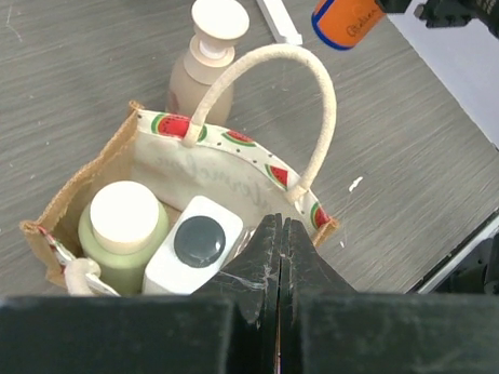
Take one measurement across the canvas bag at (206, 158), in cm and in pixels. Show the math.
Physical span ≈ 19.9 cm
Edge pixels: (68, 181), (330, 139)
Apparent span = √((330 − 68)² + (181 − 139)²) = 265 px
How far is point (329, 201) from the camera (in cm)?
55.4
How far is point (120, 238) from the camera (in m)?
0.298
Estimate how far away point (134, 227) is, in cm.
30.4
